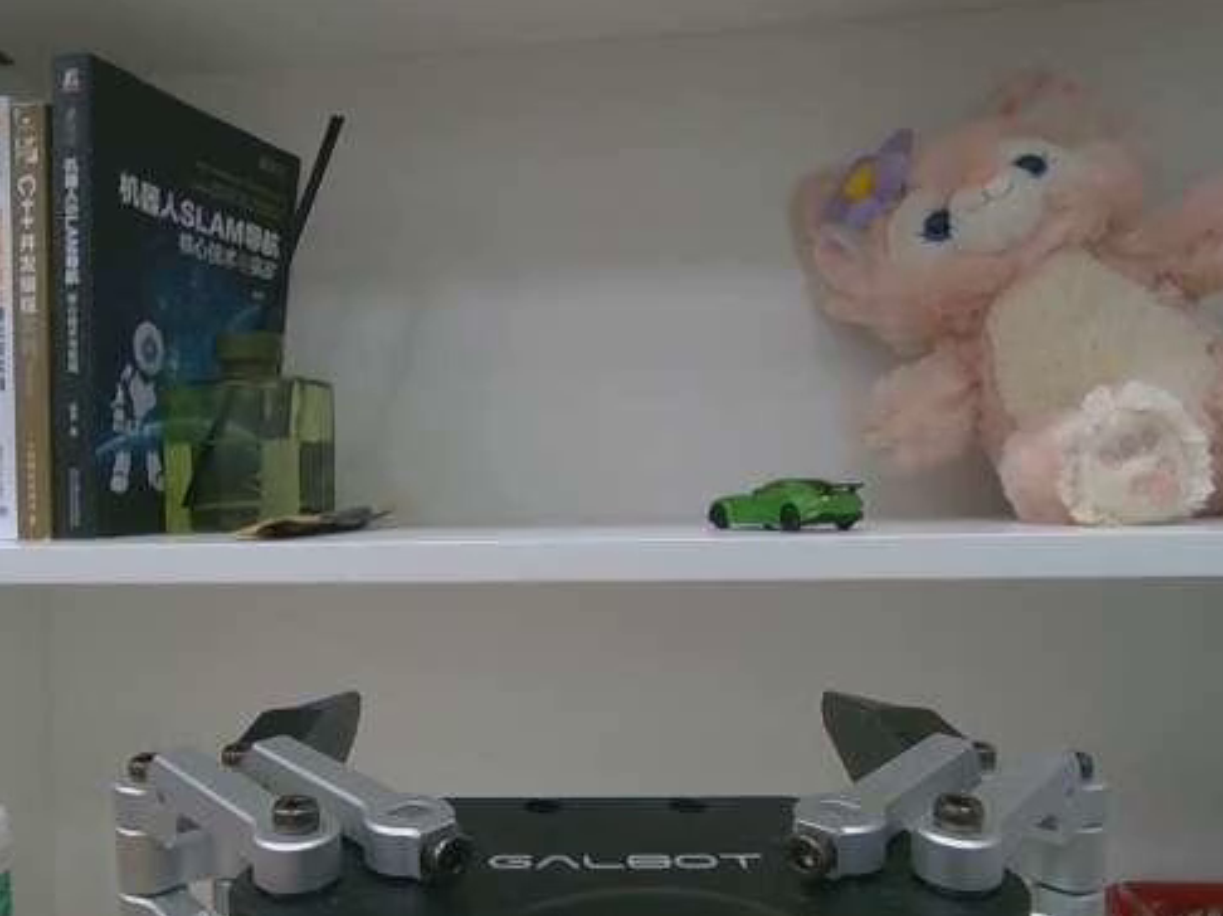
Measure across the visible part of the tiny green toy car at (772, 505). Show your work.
Actual size ≈ 7.6 cm
Endpoints: (710, 505), (861, 505)
Size in pixels = 861 - 710 = 151 px
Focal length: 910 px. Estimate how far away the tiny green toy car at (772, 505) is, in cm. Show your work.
Depth = focal length × actual size / size in pixels = 910 × 7.6 / 151 = 45.8 cm
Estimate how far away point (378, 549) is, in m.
0.43
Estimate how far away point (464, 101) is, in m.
0.66
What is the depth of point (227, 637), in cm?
70.0
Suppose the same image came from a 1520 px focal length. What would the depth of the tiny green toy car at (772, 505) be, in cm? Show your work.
Depth = focal length × actual size / size in pixels = 1520 × 7.6 / 151 = 76.5 cm
